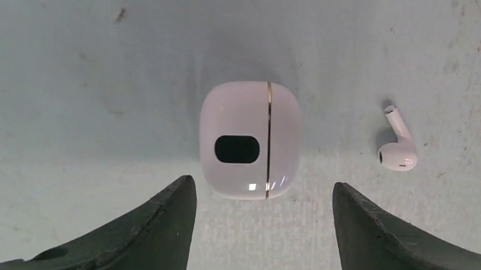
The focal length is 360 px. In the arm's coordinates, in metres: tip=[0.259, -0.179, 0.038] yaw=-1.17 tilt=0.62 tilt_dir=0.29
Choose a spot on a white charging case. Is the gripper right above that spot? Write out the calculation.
White charging case: at (250, 114)
Going straight down, the gripper lands at: (259, 184)
Error right in the picture ≈ -0.004 m
Error up in the picture ≈ 0.031 m
Picture right, in the arm's axes = (cos(yaw), sin(yaw)) = (cos(-1.17), sin(-1.17)) = (0.390, -0.921)
Picture up, in the arm's axes = (-sin(yaw), cos(yaw)) = (0.921, 0.390)
Move = error right × picture right + error up × picture up = -0.004 × (0.390, -0.921) + 0.031 × (0.921, 0.390) = (0.027, 0.016) m
Goal = tip + move = (0.259, -0.179) + (0.027, 0.016) = (0.286, -0.163) m
Length of the move = √(0.027² + 0.016²) = 0.031 m
Lined up (within 0.02 m)? 0.031 ≥ 0.02, so no
